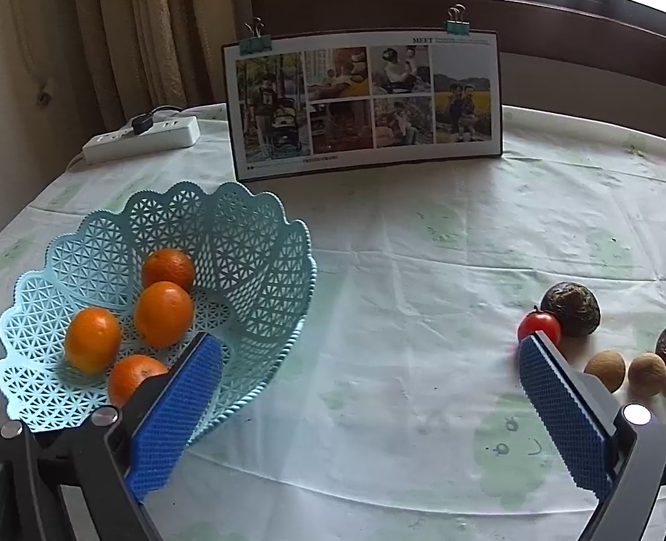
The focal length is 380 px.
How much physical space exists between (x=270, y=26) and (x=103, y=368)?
0.77m

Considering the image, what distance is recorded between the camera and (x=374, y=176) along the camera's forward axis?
0.37m

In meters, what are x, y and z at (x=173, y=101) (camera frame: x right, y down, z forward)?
(-0.339, -0.339, 0.685)

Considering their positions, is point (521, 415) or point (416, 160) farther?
point (416, 160)

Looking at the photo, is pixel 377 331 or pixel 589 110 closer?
pixel 377 331

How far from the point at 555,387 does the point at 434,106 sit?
34.5 cm

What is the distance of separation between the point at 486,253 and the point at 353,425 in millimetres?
165

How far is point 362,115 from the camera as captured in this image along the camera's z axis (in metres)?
0.36

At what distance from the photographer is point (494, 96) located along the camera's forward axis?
1.166ft

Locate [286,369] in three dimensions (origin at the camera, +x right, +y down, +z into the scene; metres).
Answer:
(-0.028, 0.057, 0.216)

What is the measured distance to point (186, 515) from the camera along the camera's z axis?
152 mm

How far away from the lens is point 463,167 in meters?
0.37

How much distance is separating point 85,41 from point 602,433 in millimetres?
959

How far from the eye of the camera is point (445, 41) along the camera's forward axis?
32.8 centimetres

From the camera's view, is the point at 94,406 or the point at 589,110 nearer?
the point at 94,406

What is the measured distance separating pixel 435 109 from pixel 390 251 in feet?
0.59

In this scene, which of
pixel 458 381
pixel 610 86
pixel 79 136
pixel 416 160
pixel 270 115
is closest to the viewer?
pixel 458 381

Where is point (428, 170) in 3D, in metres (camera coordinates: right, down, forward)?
(0.097, -0.102, 0.369)

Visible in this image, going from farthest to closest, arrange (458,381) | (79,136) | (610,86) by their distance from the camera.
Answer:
1. (79,136)
2. (610,86)
3. (458,381)

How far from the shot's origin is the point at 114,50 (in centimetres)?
62.8

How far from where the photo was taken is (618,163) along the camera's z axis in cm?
35.8

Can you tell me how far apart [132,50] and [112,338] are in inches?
28.53

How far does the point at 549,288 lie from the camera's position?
0.24 m
